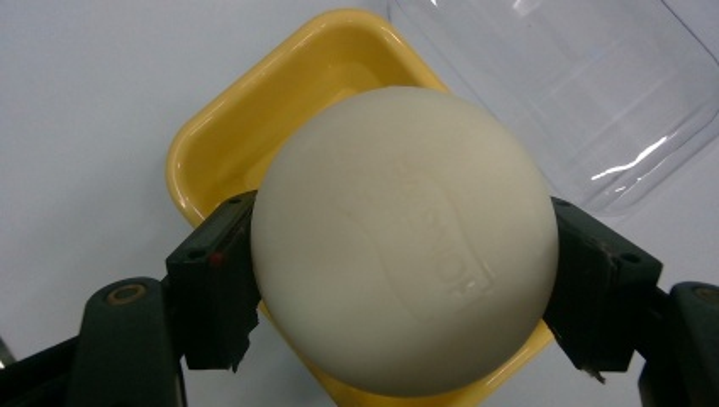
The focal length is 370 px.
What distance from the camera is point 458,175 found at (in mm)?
71

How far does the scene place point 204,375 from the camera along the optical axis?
153mm

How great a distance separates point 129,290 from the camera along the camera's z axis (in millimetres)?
68

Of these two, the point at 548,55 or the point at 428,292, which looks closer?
the point at 428,292

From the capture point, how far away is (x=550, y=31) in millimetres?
155

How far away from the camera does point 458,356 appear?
0.070 meters

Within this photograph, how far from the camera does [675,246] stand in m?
0.151

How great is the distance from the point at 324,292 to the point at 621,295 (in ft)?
0.181

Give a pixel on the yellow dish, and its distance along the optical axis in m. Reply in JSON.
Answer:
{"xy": [255, 128], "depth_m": 0.142}

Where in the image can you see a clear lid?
(585, 94)

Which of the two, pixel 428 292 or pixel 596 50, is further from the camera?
pixel 596 50

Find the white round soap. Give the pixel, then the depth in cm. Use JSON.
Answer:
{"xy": [406, 250], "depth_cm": 7.0}

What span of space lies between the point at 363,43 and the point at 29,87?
5.92 inches

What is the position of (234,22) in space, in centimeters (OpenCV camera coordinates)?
(-5.4, -7.9, 15.9)

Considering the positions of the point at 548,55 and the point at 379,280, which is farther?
the point at 548,55

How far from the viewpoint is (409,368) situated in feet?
0.227

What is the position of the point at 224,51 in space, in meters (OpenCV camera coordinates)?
(-0.059, -0.066, 0.159)

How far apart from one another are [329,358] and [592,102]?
151mm

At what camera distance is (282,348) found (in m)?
0.154

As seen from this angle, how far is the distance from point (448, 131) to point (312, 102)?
91mm
